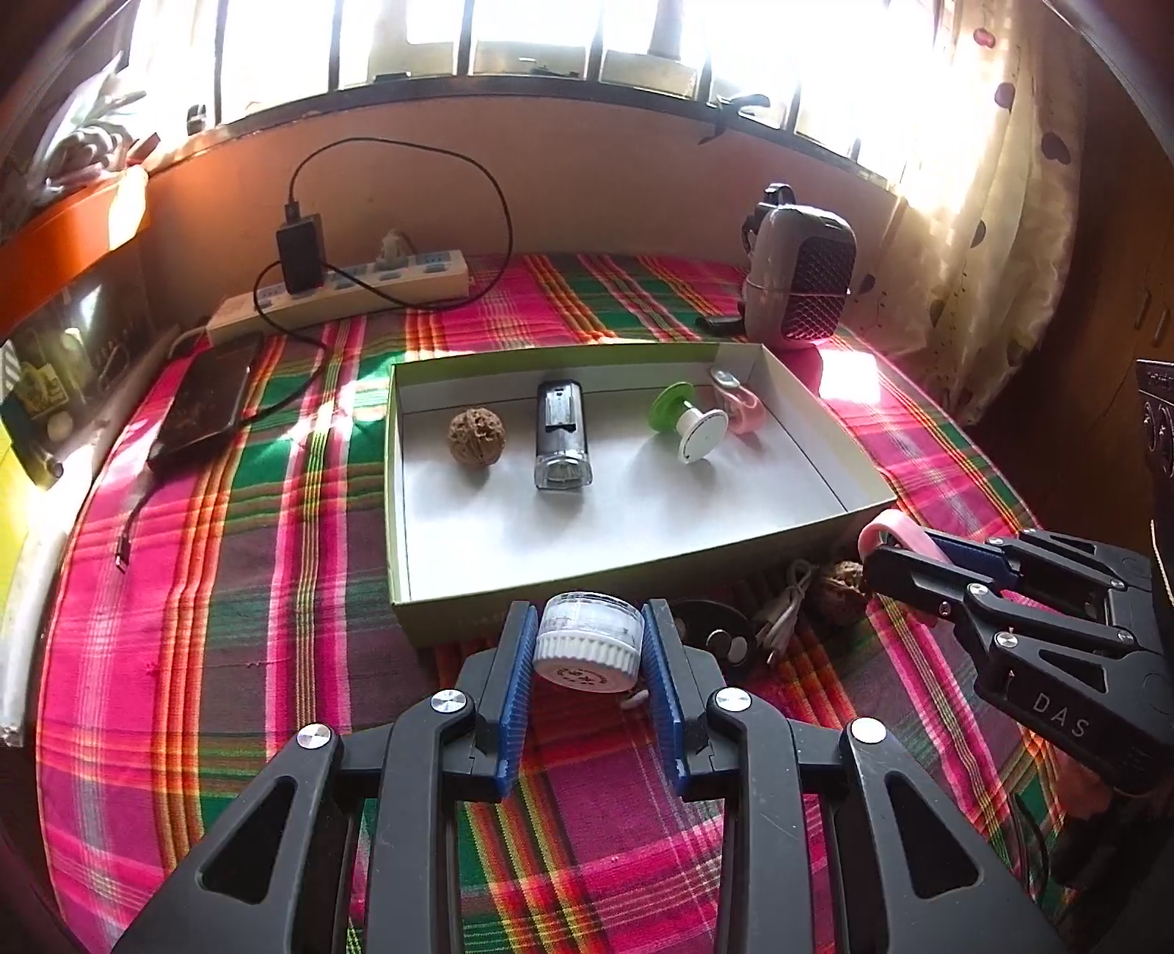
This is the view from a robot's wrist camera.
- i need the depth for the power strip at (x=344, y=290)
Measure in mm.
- 321 millimeters
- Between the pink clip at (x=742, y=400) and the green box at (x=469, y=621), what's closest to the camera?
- the green box
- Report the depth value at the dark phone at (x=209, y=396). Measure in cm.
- 23.1 centimeters
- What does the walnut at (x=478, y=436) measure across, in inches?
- 1.1 inches
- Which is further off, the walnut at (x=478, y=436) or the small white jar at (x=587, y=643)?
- the walnut
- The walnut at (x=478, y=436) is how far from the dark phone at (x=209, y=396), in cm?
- 22.0 centimeters
